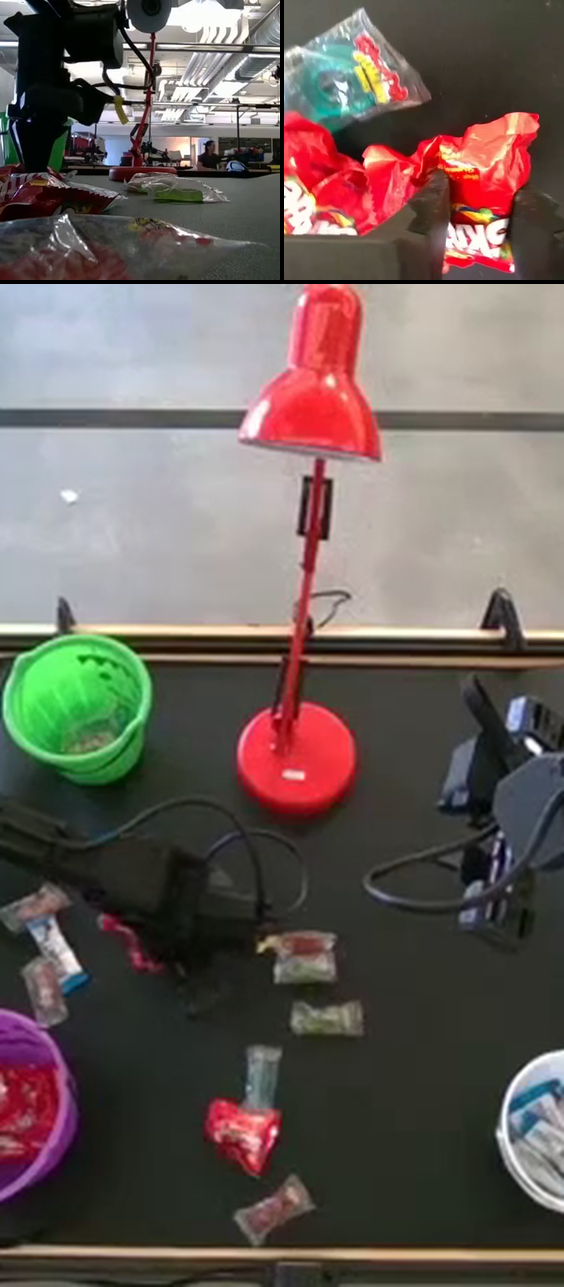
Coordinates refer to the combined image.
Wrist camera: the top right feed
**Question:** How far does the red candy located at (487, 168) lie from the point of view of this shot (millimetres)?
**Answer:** 81 millimetres or so.

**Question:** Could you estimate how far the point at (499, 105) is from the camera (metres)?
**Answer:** It's roughly 0.095 metres from the lens.

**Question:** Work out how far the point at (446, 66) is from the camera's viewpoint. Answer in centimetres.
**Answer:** 9.2 centimetres from the camera.

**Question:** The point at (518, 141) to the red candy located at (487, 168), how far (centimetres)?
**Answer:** Roughly 1.4 centimetres.

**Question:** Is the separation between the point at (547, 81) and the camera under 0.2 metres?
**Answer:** yes

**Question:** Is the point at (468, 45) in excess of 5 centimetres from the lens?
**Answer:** yes

